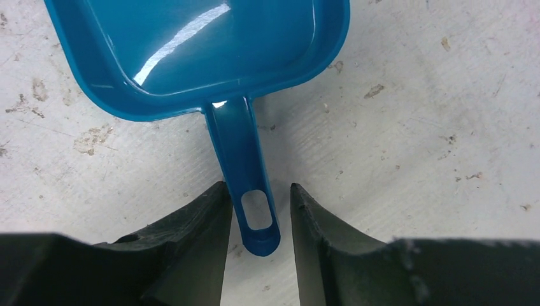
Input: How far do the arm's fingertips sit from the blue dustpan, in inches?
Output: 3.1
